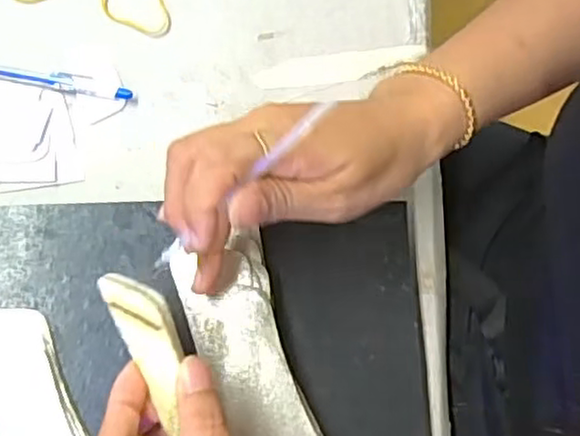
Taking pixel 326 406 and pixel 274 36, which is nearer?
pixel 326 406

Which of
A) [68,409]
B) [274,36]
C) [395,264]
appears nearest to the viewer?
[68,409]

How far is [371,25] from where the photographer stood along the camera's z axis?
0.441m

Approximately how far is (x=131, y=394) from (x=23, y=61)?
0.226 meters

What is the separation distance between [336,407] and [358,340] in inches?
1.46

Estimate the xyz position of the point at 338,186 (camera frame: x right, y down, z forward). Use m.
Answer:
(0.021, -0.014, 0.293)

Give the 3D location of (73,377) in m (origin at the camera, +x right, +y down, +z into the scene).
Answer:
(-0.116, 0.085, 0.353)

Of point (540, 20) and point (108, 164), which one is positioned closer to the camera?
point (540, 20)

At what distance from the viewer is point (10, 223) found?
0.365 metres

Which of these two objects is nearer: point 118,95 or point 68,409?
point 68,409

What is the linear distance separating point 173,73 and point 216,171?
0.177 meters

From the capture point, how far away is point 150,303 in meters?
0.283

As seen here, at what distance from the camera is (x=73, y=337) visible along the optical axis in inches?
14.09

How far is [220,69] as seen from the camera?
0.422 meters

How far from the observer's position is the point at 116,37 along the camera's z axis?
0.417 metres

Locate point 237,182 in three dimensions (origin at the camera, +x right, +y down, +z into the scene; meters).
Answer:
(-0.021, -0.014, 0.269)

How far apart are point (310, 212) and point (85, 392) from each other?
161 millimetres

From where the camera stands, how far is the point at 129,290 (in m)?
0.290

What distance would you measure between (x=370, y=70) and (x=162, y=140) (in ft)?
0.465

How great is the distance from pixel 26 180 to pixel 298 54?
19.0 centimetres

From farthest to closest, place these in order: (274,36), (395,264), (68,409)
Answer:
1. (274,36)
2. (395,264)
3. (68,409)

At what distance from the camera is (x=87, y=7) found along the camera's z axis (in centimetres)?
42.0

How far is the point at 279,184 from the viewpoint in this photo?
11.17 inches
